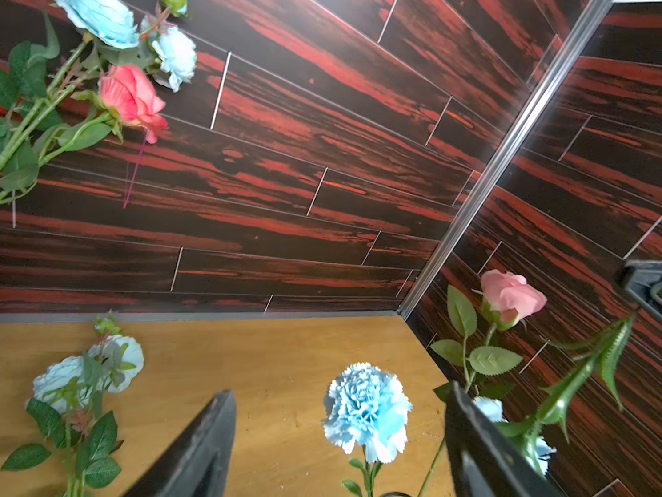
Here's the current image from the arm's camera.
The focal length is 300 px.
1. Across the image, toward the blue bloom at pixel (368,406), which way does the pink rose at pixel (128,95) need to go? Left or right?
Right
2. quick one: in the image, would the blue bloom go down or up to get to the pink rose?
Up
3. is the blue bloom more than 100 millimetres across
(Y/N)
N
